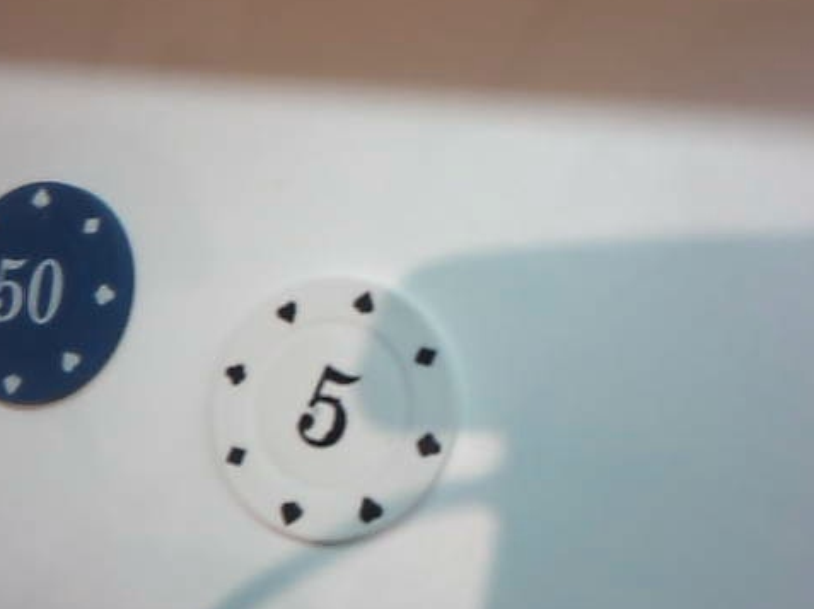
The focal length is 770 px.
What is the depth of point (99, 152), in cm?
13.4
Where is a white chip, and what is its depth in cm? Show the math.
Location: (335, 410)
Edges: (335, 280), (335, 541)
Size in pixels = 541 − 280 = 261 px
Real size ≈ 3.9 cm
Distance from the camera = focal length × real size / size in pixels = 770 × 3.9 / 261 = 11.5 cm
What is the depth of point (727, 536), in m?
0.096
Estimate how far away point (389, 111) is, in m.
0.117
